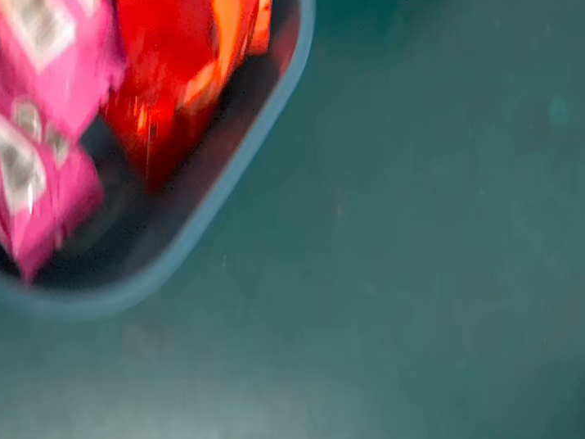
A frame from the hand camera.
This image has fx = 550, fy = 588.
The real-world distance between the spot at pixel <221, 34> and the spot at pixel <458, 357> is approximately 20.5 centimeters.
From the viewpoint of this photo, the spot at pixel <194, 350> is 24.2 centimeters away.
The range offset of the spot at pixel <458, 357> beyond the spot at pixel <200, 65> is 14.7 centimeters.
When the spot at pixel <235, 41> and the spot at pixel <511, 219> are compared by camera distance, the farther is the spot at pixel <511, 219>.
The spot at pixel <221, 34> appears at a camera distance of 15.8 centimeters.
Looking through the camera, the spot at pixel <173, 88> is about 16.5 centimeters away.
